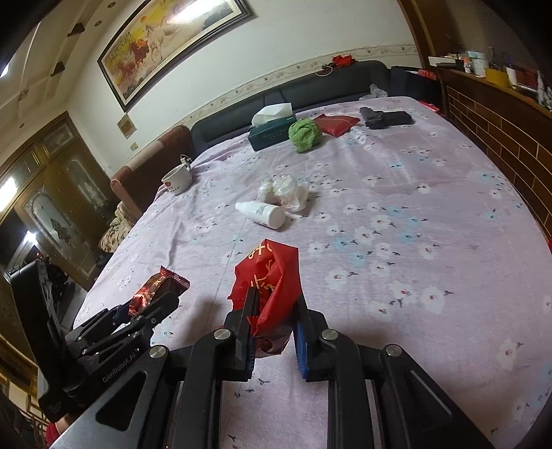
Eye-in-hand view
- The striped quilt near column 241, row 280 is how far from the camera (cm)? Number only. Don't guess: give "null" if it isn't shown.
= null
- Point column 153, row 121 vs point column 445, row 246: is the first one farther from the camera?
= yes
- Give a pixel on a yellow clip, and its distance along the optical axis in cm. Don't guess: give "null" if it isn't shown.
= null
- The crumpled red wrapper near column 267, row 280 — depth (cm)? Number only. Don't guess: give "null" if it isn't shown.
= 11.0
